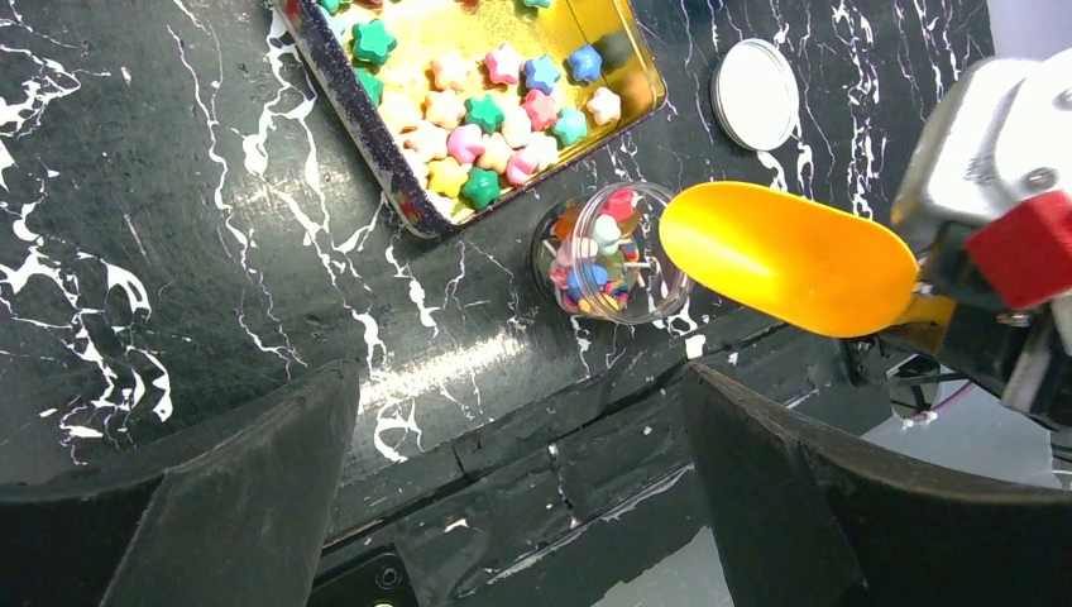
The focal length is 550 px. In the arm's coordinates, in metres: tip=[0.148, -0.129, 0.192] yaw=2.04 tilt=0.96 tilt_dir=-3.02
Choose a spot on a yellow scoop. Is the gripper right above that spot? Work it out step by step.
Yellow scoop: pixel (790, 256)
Going straight down, the gripper lands at: (380, 340)
Offset right in the picture: about 0.186 m
Offset up in the picture: about 0.047 m
Picture right, in the arm's axes = (cos(yaw), sin(yaw)) = (cos(2.04), sin(2.04)) = (-0.452, 0.892)
Picture up, in the arm's axes = (-sin(yaw), cos(yaw)) = (-0.892, -0.452)
Move = offset right * picture right + offset up * picture up = 0.186 * (-0.452, 0.892) + 0.047 * (-0.892, -0.452) = (-0.126, 0.145) m
Goal = tip + move = (0.148, -0.129) + (-0.126, 0.145) = (0.022, 0.016) m
Distance to move = sqrt((-0.126)^2 + 0.145^2) = 0.192 m
Lined up (within 0.02 m)? 0.192 >= 0.02, so no
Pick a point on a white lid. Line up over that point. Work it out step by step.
White lid: pixel (754, 82)
Going straight down, the gripper lands at: (380, 340)
Offset right in the picture: about 0.287 m
Offset up in the picture: about 0.199 m
Picture right, in the arm's axes = (cos(yaw), sin(yaw)) = (cos(2.04), sin(2.04)) = (-0.452, 0.892)
Picture up, in the arm's axes = (-sin(yaw), cos(yaw)) = (-0.892, -0.452)
Move = offset right * picture right + offset up * picture up = 0.287 * (-0.452, 0.892) + 0.199 * (-0.892, -0.452) = (-0.307, 0.166) m
Goal = tip + move = (0.148, -0.129) + (-0.307, 0.166) = (-0.159, 0.037) m
Distance to move = sqrt((-0.307)^2 + 0.166^2) = 0.349 m
Already lined up (within 0.02 m)? 0.349 >= 0.02, so no
